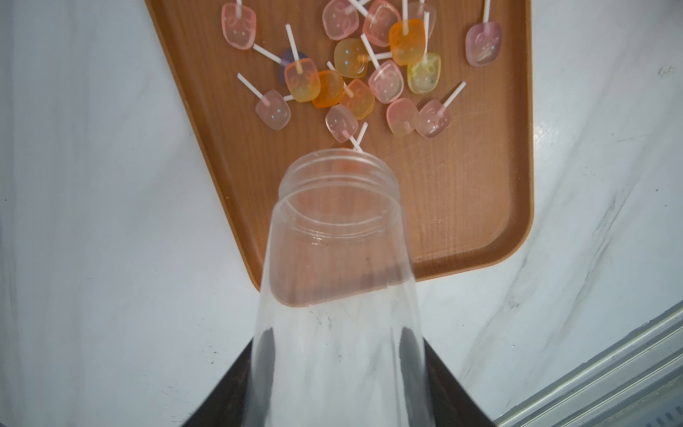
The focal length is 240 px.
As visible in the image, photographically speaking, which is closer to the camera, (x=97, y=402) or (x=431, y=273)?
(x=431, y=273)

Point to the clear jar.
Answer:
(335, 237)

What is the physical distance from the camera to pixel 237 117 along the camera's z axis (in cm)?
16.9

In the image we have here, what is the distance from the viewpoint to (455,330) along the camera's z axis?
22.3 cm

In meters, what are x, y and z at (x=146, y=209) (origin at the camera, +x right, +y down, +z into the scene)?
(-0.156, 0.001, 0.194)

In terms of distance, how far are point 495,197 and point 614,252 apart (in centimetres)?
11.8

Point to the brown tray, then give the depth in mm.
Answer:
(461, 207), 188 mm

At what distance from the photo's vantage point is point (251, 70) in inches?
6.31

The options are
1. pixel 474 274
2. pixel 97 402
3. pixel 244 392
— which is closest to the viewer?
pixel 244 392

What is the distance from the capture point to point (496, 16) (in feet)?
0.49

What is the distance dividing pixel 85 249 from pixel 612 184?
43.3 centimetres

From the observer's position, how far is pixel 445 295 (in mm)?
213

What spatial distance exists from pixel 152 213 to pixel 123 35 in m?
0.12

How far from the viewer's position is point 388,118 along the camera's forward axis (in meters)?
0.17

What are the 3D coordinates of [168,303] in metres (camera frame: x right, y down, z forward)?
(-0.157, 0.083, 0.221)

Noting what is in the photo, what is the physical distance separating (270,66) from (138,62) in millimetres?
92

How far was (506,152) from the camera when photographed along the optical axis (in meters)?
0.17

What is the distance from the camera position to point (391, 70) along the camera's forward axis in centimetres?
15.5

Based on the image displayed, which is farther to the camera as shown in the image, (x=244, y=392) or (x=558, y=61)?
(x=558, y=61)
